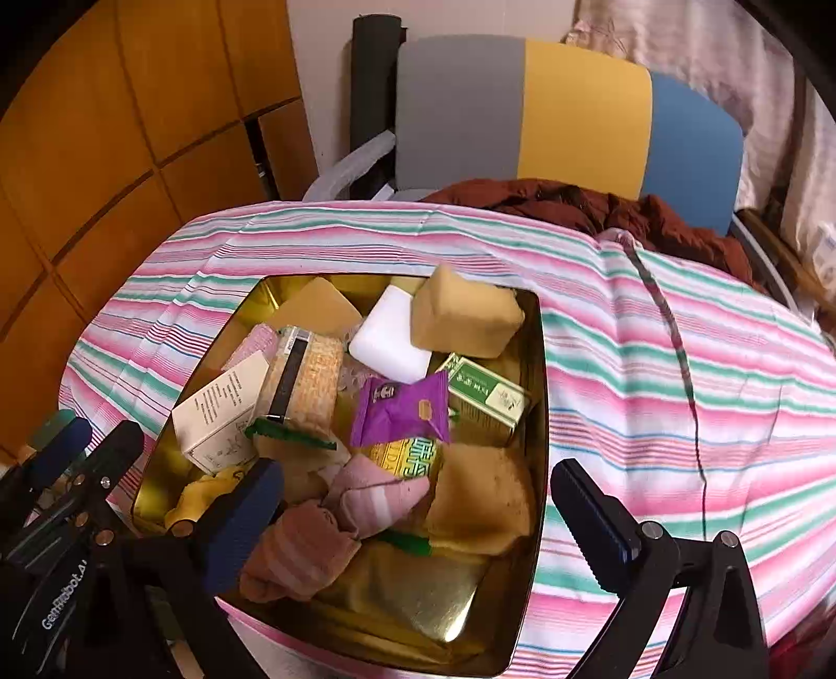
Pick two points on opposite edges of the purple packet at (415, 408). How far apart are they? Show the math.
True size ≈ 6.2 cm
Opposite edges: (355, 413), (448, 406)
Size in pixels = √((448 − 355)² + (413 − 406)²) = 93 px
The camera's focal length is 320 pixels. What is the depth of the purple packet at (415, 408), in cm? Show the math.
Depth = focal length × true size / size in pixels = 320 × 6.2 / 93 = 21.3 cm
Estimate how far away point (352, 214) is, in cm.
44.9
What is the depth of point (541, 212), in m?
0.561
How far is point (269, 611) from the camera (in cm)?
15.2
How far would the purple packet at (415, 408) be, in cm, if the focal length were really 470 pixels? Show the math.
Depth = focal length × true size / size in pixels = 470 × 6.2 / 93 = 31.3 cm
